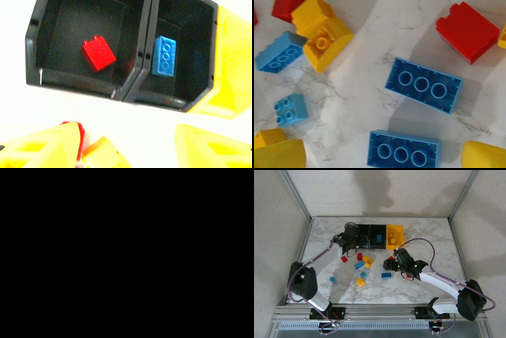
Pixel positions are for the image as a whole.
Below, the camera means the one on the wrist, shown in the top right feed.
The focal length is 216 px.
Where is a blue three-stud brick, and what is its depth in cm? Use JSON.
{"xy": [403, 154], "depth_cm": 19.3}
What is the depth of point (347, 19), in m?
0.261
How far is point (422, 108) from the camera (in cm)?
20.8
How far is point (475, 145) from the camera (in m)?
0.083
